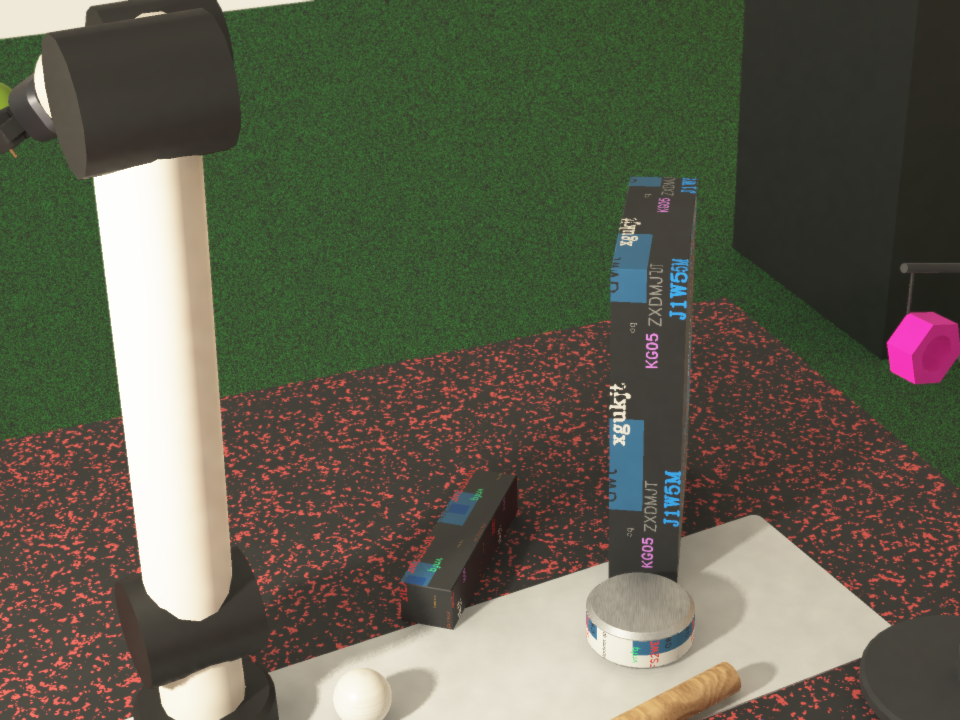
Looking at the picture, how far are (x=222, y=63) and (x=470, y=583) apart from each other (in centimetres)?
57.0

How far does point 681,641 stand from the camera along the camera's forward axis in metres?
1.142

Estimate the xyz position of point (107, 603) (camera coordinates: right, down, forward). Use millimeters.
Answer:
(-312, 204, 1245)

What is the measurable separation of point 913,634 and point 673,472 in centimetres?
22.1

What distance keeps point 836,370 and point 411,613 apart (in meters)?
1.775

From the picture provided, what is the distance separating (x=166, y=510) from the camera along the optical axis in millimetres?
949

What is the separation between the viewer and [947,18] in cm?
254.8

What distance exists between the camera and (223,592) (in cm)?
101.6

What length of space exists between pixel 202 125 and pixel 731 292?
2.427 metres

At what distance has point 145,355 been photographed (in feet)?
2.878

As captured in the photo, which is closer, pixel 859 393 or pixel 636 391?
pixel 636 391

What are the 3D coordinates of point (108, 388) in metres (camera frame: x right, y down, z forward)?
(-0.710, 0.054, 2.845)

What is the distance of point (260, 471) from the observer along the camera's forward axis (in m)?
1.421

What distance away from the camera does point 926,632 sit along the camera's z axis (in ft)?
3.776

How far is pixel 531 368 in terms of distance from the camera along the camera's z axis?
1.586 meters

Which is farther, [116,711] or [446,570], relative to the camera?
[446,570]

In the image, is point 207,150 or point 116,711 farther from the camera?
point 116,711
